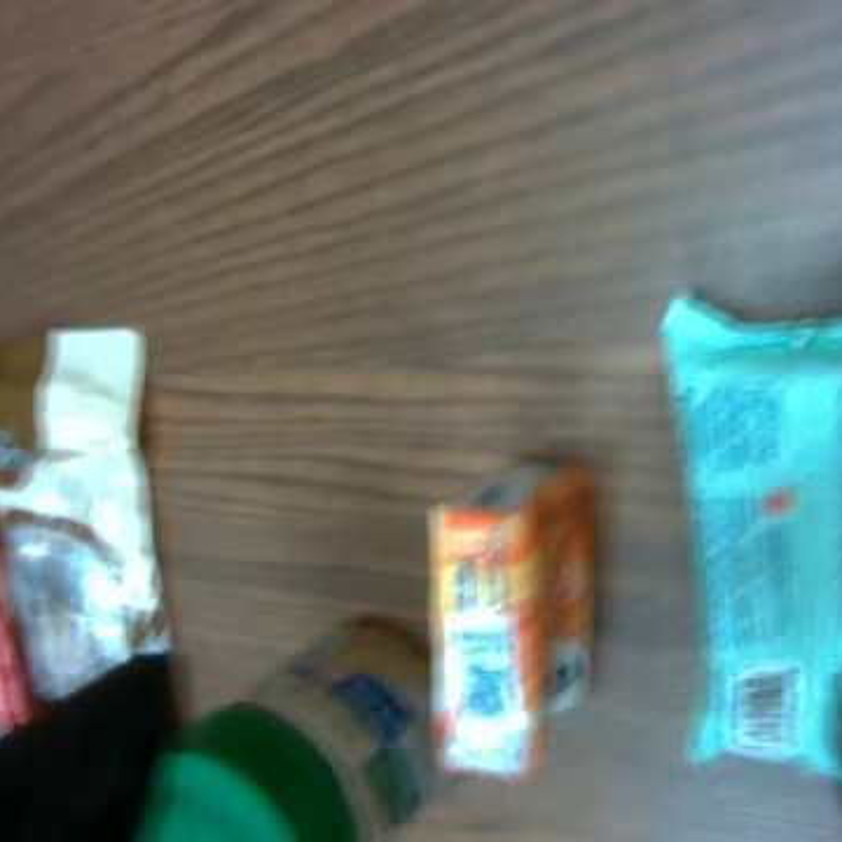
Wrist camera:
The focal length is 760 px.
Q: With a gradient filter shading the upper part of the frame, which of the orange packet at 511,536 or the green lid at 246,784 receives heavier shading?
A: The orange packet.
Q: Would a gripper starting at the right edge of the image have less or more risk of hitting the green lid at 246,784 than one at the left edge?
A: Less.
Q: To close the gap between the barcode at 765,688 and the orange packet at 511,536 by moving only the orange packet at 511,536, which way should the arm slide it in the image, right or left?
A: Right.
Q: Assuming the lens faces north, is the barcode at 765,688 east or west of the orange packet at 511,536?
A: East.
